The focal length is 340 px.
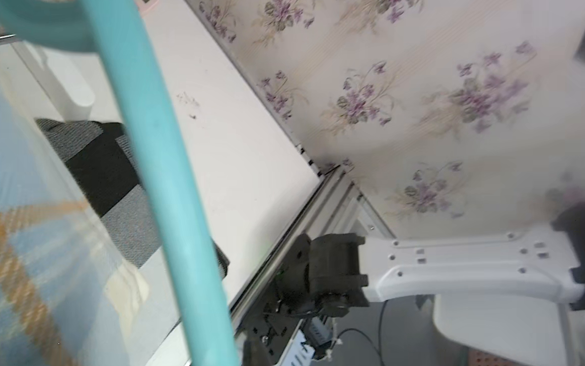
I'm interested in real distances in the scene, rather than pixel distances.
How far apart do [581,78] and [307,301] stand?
0.49m

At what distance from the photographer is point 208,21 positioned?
741mm

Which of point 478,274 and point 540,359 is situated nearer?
point 478,274

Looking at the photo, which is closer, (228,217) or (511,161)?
(228,217)

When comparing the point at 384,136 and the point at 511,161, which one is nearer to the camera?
the point at 511,161

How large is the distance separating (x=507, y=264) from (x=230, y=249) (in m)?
0.32

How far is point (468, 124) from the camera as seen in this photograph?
0.64 m

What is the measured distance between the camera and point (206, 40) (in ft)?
2.08

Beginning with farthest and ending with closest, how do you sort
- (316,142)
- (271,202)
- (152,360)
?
(316,142), (271,202), (152,360)

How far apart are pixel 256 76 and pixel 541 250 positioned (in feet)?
1.90

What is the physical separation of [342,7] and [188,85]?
0.31m

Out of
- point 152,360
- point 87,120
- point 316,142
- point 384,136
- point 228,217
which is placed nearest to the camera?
point 152,360

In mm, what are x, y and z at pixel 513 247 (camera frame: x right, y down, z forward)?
(216, 59, 387)

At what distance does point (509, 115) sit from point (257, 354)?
2.130ft

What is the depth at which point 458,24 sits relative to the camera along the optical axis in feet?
1.90

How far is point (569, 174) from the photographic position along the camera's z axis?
61.9 centimetres

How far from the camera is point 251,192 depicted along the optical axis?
56.7cm

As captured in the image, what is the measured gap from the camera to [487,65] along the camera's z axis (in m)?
0.59

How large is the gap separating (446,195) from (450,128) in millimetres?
130

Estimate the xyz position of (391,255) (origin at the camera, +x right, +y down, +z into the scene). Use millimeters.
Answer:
(109, 77, 420)

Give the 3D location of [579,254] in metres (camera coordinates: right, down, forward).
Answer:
(0.258, 0.060, 0.365)

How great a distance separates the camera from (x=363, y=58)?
0.66 metres

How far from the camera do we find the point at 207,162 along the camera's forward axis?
0.53 m
